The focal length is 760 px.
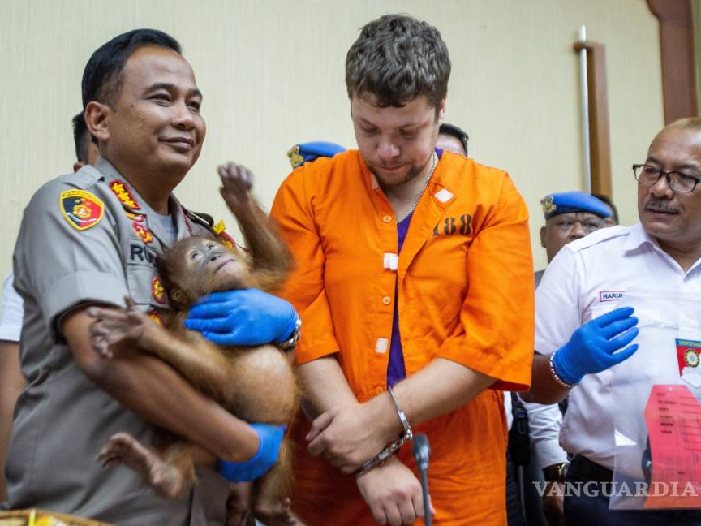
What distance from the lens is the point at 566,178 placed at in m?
4.54

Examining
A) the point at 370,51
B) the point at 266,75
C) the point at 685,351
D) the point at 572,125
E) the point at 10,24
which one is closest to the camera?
the point at 370,51

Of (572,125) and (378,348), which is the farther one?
(572,125)

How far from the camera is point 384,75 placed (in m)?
1.57

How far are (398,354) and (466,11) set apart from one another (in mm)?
3070

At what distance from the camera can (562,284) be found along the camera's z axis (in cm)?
218

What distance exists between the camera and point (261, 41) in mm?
3487

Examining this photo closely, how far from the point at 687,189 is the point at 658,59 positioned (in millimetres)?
3197

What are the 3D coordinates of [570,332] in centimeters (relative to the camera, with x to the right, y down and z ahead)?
(62, 20, 215)

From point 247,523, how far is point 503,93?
324 centimetres

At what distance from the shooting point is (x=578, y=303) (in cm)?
217

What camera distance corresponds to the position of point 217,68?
3.36m

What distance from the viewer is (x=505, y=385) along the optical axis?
165 cm

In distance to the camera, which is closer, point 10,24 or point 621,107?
point 10,24

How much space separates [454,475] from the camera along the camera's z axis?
5.35 ft

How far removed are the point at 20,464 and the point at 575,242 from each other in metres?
1.63

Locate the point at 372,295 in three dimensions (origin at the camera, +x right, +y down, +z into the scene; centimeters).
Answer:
(5, 7, 166)

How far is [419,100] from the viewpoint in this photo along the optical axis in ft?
5.26

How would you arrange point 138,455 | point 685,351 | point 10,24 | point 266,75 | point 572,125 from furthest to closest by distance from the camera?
1. point 572,125
2. point 266,75
3. point 10,24
4. point 685,351
5. point 138,455

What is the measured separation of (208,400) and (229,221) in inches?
85.5

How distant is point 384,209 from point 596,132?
329cm

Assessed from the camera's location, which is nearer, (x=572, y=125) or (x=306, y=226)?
(x=306, y=226)

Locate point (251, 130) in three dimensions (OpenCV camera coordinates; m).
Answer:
(-0.45, -0.61, 3.46)
